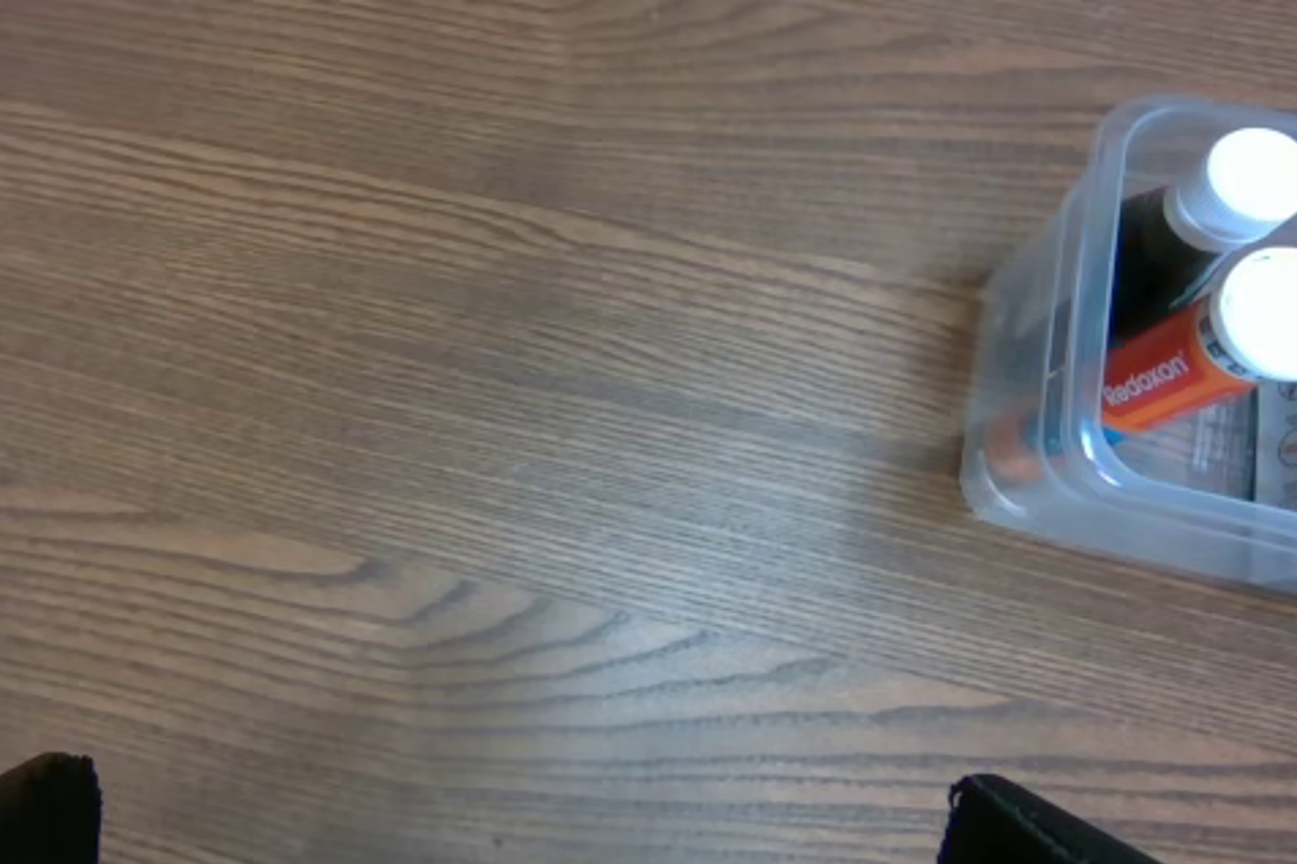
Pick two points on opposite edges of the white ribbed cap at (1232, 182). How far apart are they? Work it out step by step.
True span ≈ 2.7 cm
Opposite edges: (1206, 156), (1276, 225)
Span in pixels = √((1276 − 1206)² + (225 − 156)²) = 98 px
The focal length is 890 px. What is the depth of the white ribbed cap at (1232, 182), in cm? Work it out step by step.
Distance from the camera = focal length × true span / span in pixels = 890 × 2.7 / 98 = 24.5 cm
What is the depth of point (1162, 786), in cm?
32.6
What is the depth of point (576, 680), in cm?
33.7
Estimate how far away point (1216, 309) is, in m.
0.222
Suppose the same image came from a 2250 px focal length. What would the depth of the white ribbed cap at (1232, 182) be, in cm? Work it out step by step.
Distance from the camera = focal length × true span / span in pixels = 2250 × 2.7 / 98 = 62.0 cm
